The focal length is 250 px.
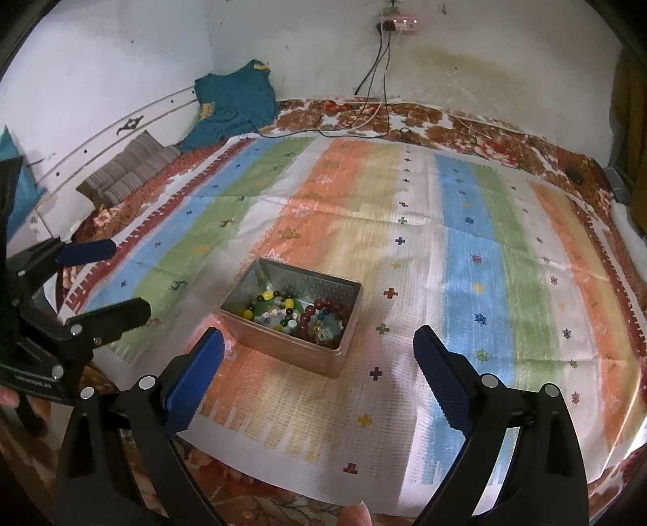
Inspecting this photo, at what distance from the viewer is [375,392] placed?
23.9cm

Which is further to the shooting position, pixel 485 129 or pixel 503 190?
pixel 485 129

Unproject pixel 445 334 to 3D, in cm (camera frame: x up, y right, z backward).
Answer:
(-9.0, 15.7, -28.3)

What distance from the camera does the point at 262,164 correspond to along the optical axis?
2.115 feet

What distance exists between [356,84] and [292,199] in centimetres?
79.6

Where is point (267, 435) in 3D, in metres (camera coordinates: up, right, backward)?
(-0.174, -0.057, -0.206)

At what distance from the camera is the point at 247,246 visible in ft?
1.352

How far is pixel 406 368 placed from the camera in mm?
253

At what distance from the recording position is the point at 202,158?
2.425 feet

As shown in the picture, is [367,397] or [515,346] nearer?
[367,397]

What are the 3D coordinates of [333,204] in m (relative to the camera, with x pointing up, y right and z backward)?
(0.120, 0.021, -0.490)

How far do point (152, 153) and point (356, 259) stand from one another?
0.883 m

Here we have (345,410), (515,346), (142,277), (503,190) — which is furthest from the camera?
(503,190)

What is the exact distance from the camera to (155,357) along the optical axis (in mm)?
265

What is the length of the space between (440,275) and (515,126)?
3.195ft

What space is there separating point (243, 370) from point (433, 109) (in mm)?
1089

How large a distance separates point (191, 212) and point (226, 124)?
22.04 inches

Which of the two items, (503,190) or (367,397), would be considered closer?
(367,397)

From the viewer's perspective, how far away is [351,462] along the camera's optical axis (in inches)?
7.18

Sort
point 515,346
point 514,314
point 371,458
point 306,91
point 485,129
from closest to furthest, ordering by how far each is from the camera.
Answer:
point 371,458
point 515,346
point 514,314
point 485,129
point 306,91

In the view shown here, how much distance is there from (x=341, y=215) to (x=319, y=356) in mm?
301

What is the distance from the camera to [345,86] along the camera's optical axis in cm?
91.4

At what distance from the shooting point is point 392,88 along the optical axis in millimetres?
848
